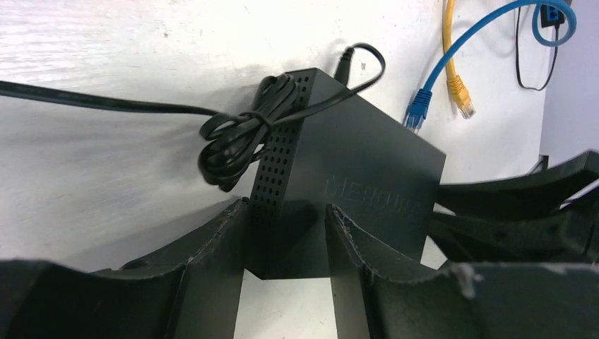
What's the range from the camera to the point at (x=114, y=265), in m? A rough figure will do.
I'd estimate 0.12 m.
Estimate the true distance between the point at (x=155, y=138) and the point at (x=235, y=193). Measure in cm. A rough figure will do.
Around 4 cm.
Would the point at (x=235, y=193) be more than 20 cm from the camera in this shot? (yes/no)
No.
